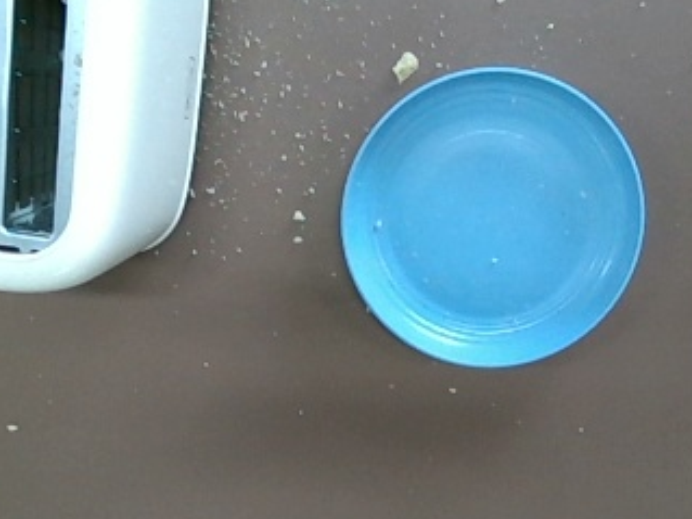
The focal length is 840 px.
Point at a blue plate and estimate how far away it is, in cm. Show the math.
Location: (493, 203)
Endpoints: (341, 217), (643, 217)
Size in the image = 643 - 341 = 302 px
Real size ~ 19.7 cm
Distance from the camera = focal length * real size / size in the image = 840 * 19.7 / 302 = 54.8 cm
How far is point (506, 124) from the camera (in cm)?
55.2
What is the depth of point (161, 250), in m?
0.578
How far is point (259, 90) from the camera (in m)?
0.555
